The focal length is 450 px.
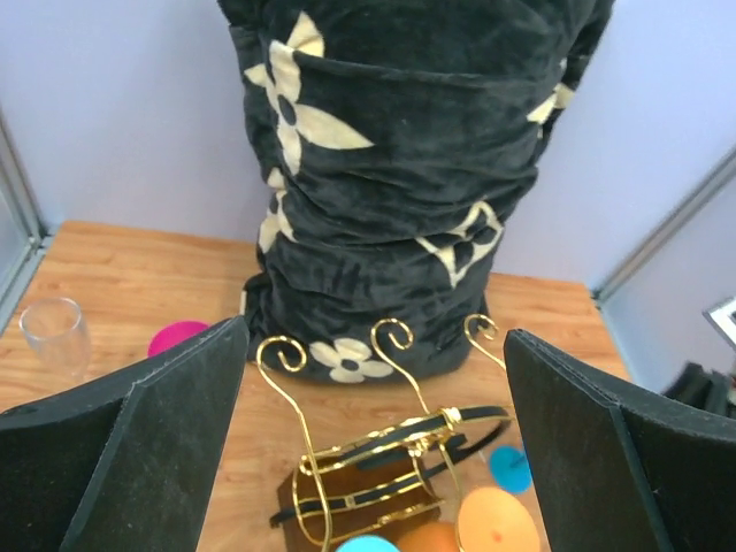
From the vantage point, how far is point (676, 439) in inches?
2.55

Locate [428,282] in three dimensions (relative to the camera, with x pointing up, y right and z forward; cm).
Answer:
(-0.3, 6.6, 55.7)

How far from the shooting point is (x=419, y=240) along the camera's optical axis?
0.519m

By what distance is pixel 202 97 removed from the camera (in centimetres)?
65.5

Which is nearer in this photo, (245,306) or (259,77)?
(259,77)

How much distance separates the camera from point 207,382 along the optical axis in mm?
118

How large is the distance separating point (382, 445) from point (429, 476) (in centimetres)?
28.6

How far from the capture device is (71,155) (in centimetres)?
70.8

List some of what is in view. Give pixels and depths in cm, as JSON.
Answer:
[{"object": "rack", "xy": [391, 460], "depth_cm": 47.7}]

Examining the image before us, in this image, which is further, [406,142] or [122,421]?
[406,142]

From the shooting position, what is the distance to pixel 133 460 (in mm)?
84

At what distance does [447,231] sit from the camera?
0.519 metres

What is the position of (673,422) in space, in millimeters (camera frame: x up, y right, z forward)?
(-24, 50, 74)

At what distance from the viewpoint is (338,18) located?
415mm

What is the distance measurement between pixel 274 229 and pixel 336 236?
147mm

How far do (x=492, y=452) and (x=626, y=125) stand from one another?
1.926ft

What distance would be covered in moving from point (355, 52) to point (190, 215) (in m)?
0.522

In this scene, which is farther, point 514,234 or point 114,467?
point 514,234
